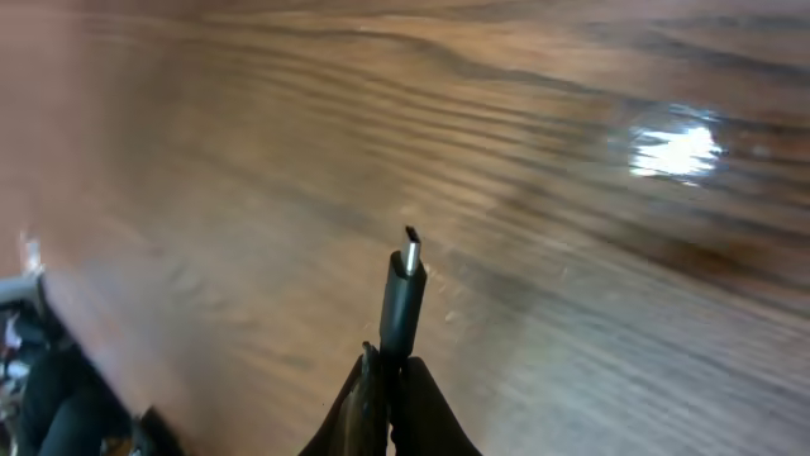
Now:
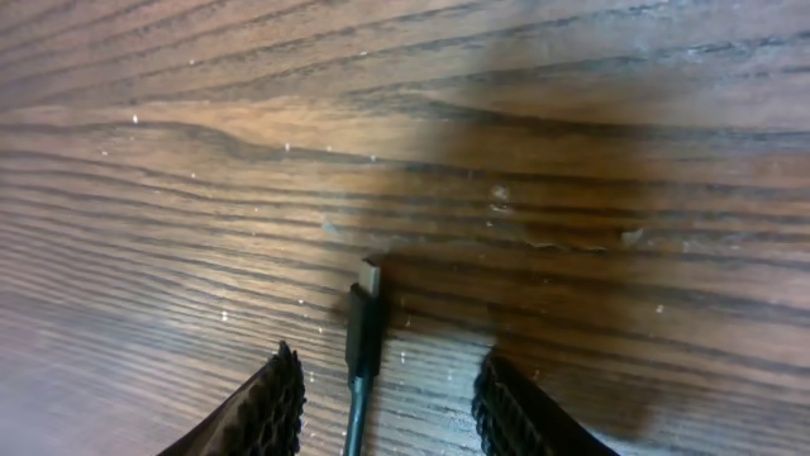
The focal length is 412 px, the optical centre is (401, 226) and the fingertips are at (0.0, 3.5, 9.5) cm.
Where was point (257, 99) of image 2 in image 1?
[490, 21]
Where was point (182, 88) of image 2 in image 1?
[419, 5]
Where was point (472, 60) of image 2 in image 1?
[731, 3]
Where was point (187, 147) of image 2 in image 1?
[412, 59]
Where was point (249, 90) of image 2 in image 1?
[485, 13]
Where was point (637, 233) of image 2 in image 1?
out of view
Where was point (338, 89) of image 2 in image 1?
[577, 19]
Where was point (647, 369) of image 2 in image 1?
out of view
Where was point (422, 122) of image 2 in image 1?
[654, 59]
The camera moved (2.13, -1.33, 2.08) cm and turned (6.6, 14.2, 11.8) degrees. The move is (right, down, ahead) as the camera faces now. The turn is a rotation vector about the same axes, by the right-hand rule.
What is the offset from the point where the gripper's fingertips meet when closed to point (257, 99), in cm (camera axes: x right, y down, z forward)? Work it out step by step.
In image 1: (490, 21)
Lens distortion: small
Corrected for the turn = (490, 21) rotated by (-6.6, -14.2, -11.8) degrees = (349, 76)
Shift in x = 349 - 257 = 92 px
Pixels from centre = 349 - 401 = -52 px
Depth = (focal length · move right - pixels from centre · move ahead) / shift = (412 · 2.13 - (-52) · 2.08) / 92 = (877.56 - (-108.16)) / 92 = 985.72 / 92 = 10.7 cm
Right of the camera = (x - centre x) · depth / focal length = (257 - 401) · 10.7 / 412 = -3.7 cm
Down from the camera = (y - centre y) · depth / focal length = (99 - 226) · 10.7 / 412 = -3.3 cm
Offset = (right, down, depth) - fingertips = (-3.7, -3.3, 10.7) - (0.0, 3.5, 9.5) = (-3.7, -6.8, 1.2) cm
Between the fingers? no
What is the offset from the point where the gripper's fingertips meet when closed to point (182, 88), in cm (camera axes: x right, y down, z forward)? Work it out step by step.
In image 1: (419, 5)
Lens distortion: small
Corrected for the turn = (419, 5) rotated by (-6.6, -14.2, -11.8) degrees = (278, 68)
Shift in x = 278 - 182 = 96 px
Pixels from centre = 278 - 401 = -123 px
Depth = (focal length · move right - pixels from centre · move ahead) / shift = (412 · 2.13 - (-123) · 2.08) / 96 = (877.56 - (-255.84)) / 96 = 1133.4 / 96 = 11.8 cm
Right of the camera = (x - centre x) · depth / focal length = (182 - 401) · 11.8 / 412 = -6.3 cm
Down from the camera = (y - centre y) · depth / focal length = (88 - 226) · 11.8 / 412 = -4.0 cm
Offset = (right, down, depth) - fingertips = (-6.3, -4.0, 11.8) - (0.0, 3.5, 9.5) = (-6.3, -7.5, 2.3) cm
Between the fingers? no
